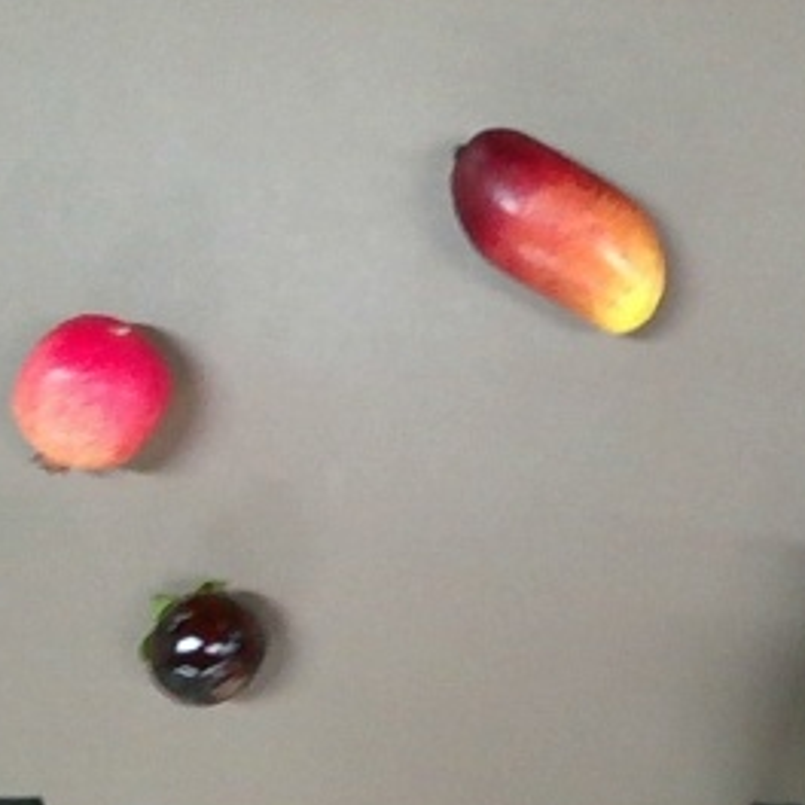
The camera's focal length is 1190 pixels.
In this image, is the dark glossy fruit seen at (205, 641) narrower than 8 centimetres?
yep

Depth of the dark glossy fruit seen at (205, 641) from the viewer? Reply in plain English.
Relative to the camera, the dark glossy fruit seen at (205, 641) sits at a depth of 60.1 centimetres.

